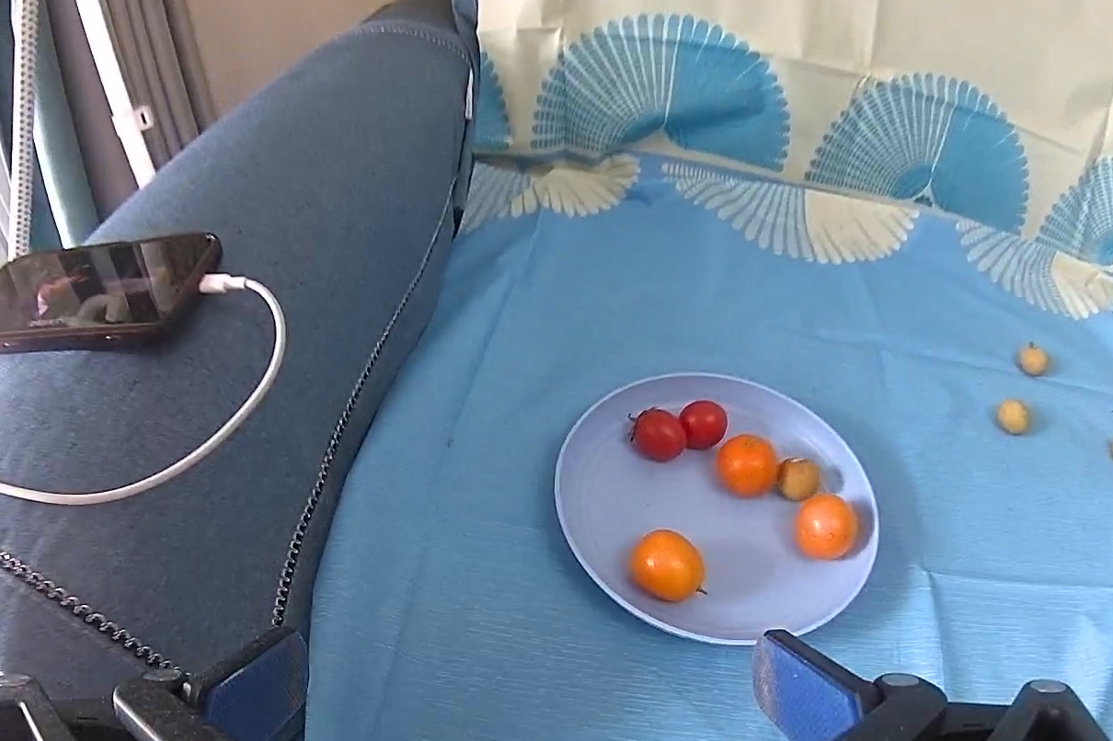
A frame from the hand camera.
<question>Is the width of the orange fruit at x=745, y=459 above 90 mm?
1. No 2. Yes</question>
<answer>1</answer>
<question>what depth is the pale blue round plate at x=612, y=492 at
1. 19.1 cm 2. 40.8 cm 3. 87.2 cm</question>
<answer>2</answer>
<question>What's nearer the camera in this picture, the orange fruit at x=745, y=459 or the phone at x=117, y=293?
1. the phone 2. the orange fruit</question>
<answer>1</answer>
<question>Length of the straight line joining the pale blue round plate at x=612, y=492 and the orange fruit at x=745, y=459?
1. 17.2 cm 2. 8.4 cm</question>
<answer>2</answer>
